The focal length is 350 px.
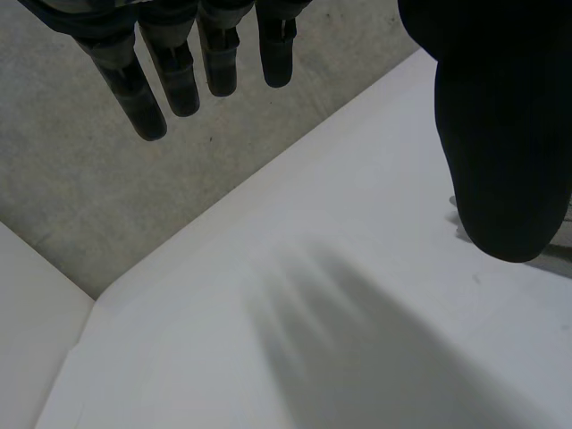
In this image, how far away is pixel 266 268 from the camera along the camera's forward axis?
349mm

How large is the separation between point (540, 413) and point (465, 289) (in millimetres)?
73

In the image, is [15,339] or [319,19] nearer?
[15,339]

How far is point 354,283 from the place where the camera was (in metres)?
0.258

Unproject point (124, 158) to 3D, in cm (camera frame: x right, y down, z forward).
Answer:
(-28.3, -10.3, 60.8)

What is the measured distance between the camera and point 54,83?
0.548 m

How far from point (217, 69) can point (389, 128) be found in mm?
346

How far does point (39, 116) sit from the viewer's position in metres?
0.555

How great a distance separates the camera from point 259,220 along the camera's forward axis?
0.464 metres

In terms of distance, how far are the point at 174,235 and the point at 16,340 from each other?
0.288 meters

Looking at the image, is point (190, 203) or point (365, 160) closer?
point (365, 160)

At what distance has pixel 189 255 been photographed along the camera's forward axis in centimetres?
51.9

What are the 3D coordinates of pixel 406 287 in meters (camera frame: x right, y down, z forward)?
(0.078, 0.046, 0.228)

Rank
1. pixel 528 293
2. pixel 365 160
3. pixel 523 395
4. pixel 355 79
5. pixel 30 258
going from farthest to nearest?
pixel 355 79, pixel 30 258, pixel 365 160, pixel 528 293, pixel 523 395

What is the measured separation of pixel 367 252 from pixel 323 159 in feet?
0.836

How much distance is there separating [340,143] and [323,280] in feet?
0.947

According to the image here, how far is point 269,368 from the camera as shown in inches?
9.46

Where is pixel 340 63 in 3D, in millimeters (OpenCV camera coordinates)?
(104, -297, 672)

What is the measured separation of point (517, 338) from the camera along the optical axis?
0.164 meters

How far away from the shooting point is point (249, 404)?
0.226 meters

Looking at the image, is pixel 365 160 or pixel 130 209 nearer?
pixel 365 160

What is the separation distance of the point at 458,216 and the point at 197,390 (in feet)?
0.762

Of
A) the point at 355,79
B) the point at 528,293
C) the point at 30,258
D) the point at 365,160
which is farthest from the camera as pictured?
the point at 355,79
